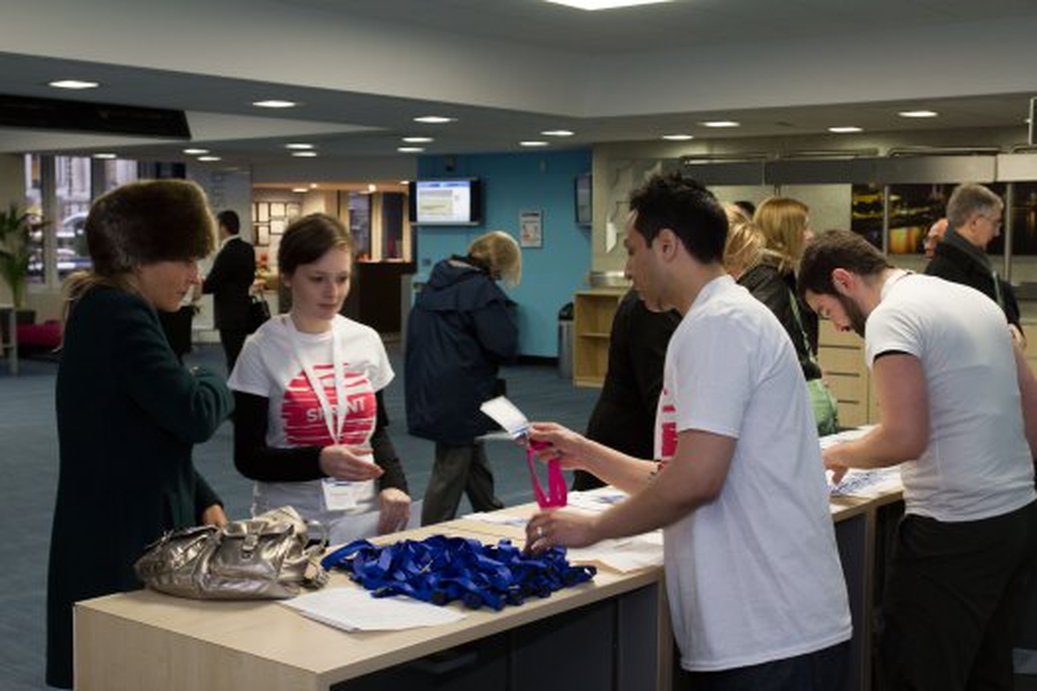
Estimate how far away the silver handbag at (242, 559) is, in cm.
258.8
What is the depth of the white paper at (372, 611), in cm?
252.0
